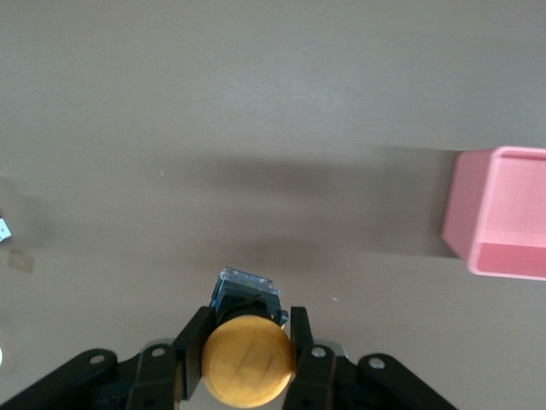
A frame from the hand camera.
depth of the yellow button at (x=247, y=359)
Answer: 13.4 cm
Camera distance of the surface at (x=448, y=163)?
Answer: 33.0 cm
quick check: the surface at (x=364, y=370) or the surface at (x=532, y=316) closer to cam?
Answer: The surface at (x=364, y=370)
